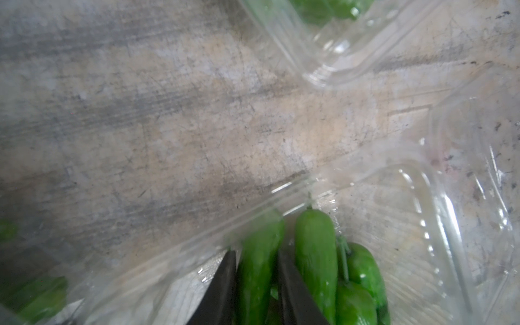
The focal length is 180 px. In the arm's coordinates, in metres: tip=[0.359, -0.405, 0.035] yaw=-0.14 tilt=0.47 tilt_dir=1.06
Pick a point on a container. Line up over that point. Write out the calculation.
Container: at (418, 197)
Going straight down, the gripper lands at: (257, 261)
Gap right in the image ≈ 0.122 m
Gap up in the image ≈ 0.023 m
Image right, in the arm's axes = (cos(yaw), sin(yaw)) = (cos(-0.14), sin(-0.14)) = (0.990, -0.140)
Image up, in the arm's axes = (-sin(yaw), cos(yaw)) = (0.140, 0.990)
Move = gap right × image right + gap up × image up = 0.122 × (0.990, -0.140) + 0.023 × (0.140, 0.990) = (0.124, 0.006) m
Goal = tip + move = (0.359, -0.405) + (0.124, 0.006) = (0.483, -0.399) m
Length of the move = √(0.124² + 0.006²) = 0.124 m
Lined up already (within 0.02 m)? 0.124 ≥ 0.02, so no
